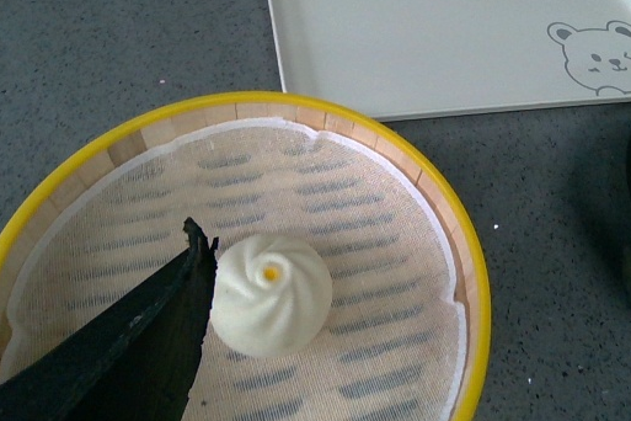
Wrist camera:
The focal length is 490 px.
Relative to the jaws, the side-to-side position of the steamer basket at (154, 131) is 12.4 cm to the left.
The distance separating the tray at (402, 19) from the fingertips is 38.1 cm.
The approach-axis offset between the TCP and the steamer basket is 15.4 cm.
